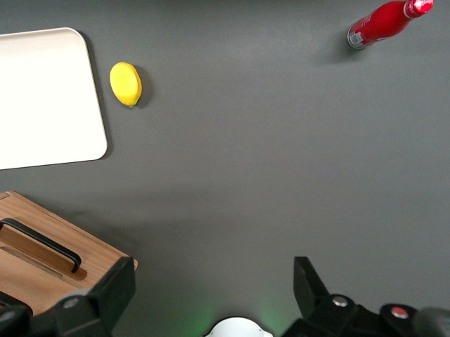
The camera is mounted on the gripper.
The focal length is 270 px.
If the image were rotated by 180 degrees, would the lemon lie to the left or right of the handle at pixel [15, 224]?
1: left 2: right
1: left
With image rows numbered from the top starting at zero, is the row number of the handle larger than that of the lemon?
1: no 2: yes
2: yes
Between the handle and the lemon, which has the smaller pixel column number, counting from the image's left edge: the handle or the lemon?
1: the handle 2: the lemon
1: the handle
